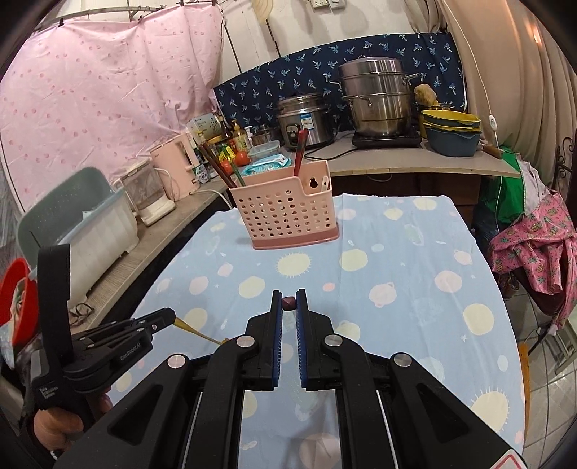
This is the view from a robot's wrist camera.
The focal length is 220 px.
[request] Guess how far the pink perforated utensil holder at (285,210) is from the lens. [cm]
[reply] It's 41.3 cm away.
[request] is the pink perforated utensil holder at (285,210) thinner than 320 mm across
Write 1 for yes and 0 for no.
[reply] 1
